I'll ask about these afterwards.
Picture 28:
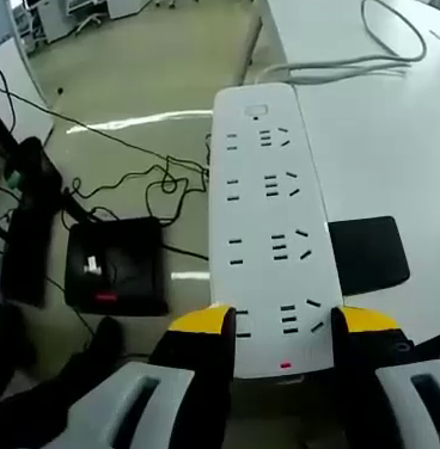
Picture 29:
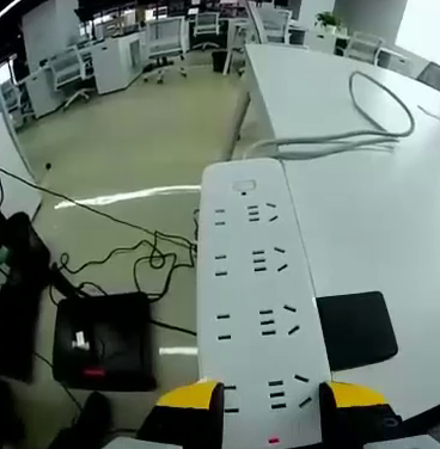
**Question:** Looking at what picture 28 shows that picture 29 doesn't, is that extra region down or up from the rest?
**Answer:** down

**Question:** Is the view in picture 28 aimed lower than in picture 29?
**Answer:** yes

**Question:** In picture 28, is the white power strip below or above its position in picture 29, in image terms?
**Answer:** above

